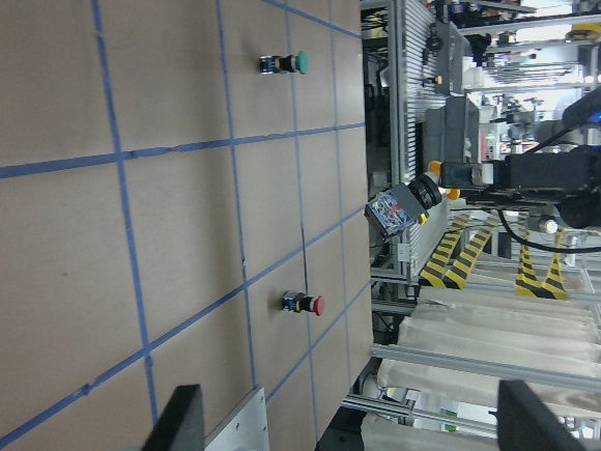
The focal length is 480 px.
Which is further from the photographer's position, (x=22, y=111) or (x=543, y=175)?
(x=22, y=111)

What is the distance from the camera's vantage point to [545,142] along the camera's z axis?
421 mm

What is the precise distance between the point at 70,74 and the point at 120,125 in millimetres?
79

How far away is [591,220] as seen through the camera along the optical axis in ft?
1.392

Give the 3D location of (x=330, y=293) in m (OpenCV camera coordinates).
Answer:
(0.073, 0.168, 1.184)

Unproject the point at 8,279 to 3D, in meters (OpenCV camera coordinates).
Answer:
(-0.264, 0.049, 0.439)

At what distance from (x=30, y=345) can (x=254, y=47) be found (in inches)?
22.35

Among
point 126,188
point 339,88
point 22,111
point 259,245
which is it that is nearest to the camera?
point 22,111

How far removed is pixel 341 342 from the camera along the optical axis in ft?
4.219

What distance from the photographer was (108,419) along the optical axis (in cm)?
55.6

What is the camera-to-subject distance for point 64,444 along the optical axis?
19.82 inches

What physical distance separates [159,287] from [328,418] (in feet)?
2.511

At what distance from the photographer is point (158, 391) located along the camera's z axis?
2.074ft

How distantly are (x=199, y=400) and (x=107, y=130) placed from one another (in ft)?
1.508

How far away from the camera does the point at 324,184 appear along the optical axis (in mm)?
1125

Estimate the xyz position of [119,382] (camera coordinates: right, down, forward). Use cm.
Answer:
(-21.2, 18.3, 57.0)

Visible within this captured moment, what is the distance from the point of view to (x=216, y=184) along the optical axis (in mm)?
725

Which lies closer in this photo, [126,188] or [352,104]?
[126,188]

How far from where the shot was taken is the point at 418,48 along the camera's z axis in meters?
2.117

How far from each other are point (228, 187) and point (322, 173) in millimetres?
392

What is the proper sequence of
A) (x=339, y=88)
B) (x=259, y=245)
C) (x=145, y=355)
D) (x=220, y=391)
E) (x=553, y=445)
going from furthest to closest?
(x=339, y=88) > (x=259, y=245) > (x=220, y=391) > (x=145, y=355) > (x=553, y=445)

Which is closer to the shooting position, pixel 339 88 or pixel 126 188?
pixel 126 188

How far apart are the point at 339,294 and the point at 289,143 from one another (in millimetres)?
472
